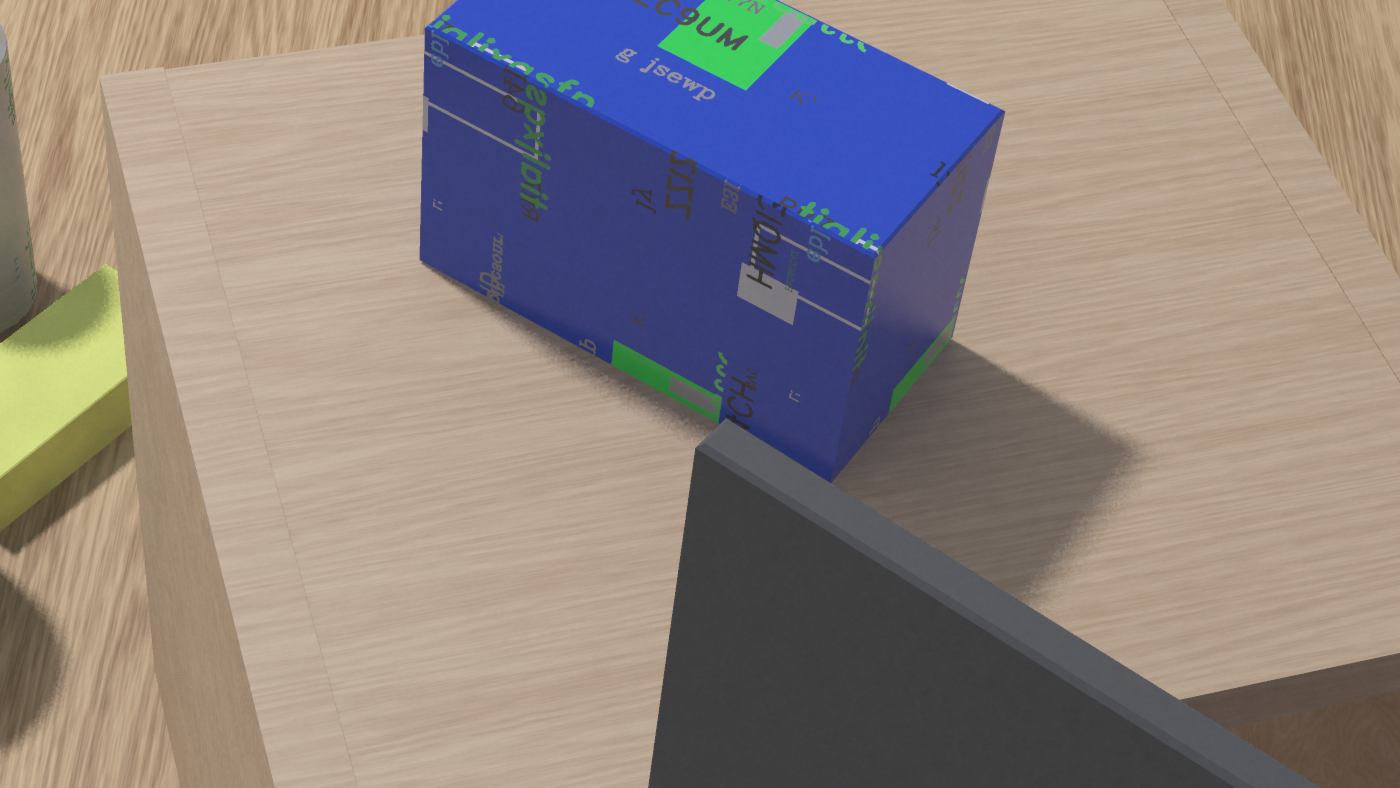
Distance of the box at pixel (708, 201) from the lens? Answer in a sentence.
The distance between the lens and the box at pixel (708, 201) is 0.652 m.
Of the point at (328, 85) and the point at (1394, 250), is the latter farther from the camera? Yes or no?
yes
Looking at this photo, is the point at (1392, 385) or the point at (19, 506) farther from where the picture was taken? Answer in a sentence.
Between the point at (1392, 385) and the point at (19, 506), the object deeper in the scene is the point at (19, 506).
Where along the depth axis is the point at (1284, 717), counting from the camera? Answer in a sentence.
Seen from the camera, the point at (1284, 717) lies at a depth of 0.833 m.
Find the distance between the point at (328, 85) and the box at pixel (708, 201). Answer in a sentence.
The box at pixel (708, 201) lies at a distance from the point at (328, 85) of about 0.166 m.
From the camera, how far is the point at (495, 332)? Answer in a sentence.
From where the picture was taken, the point at (495, 332) is about 0.717 m away.
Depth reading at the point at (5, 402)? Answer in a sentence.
Along the camera's viewing axis, the point at (5, 402) is 1.012 m out.
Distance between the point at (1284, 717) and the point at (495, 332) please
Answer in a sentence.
The distance separating the point at (1284, 717) and the point at (495, 332) is roughly 0.280 m.
